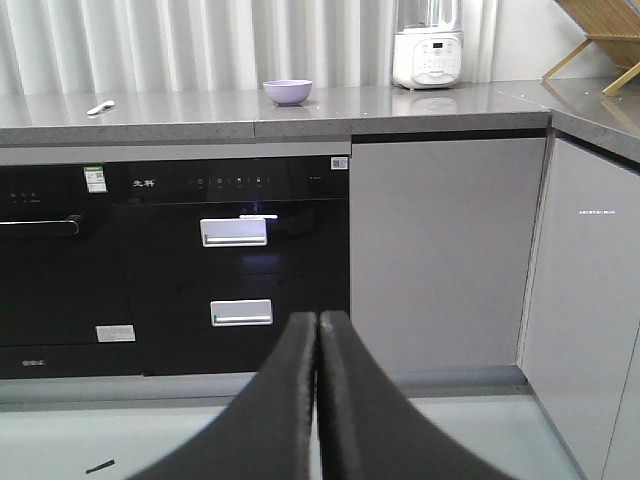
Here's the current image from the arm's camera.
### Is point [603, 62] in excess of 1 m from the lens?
yep

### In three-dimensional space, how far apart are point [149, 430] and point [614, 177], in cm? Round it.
128 cm

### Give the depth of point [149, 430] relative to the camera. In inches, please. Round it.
54 in

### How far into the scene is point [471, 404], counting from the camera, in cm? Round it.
141 cm

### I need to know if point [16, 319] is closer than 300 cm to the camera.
yep

